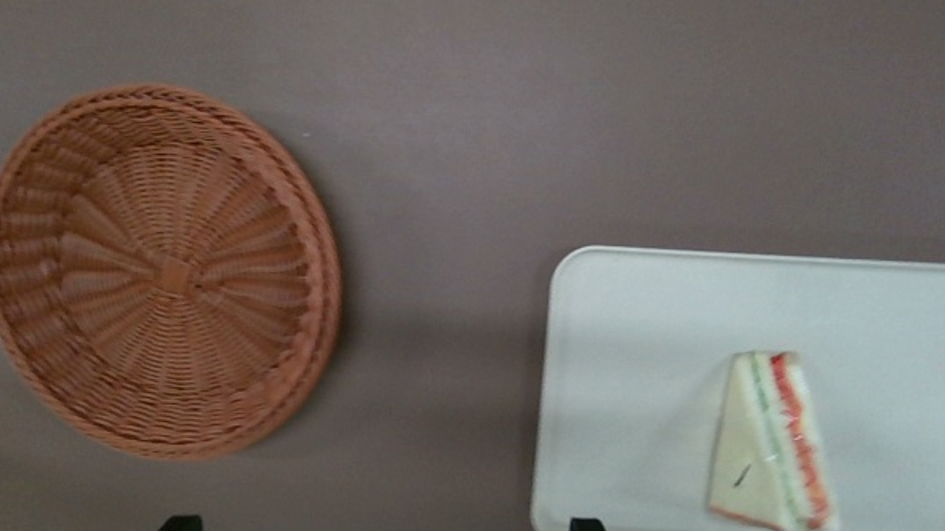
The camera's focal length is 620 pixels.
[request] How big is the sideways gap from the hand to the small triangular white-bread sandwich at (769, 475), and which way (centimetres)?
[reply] right by 25.0
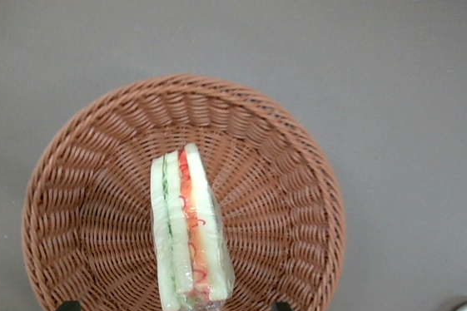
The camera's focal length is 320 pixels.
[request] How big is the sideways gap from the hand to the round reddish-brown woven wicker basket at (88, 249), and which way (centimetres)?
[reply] left by 10.5
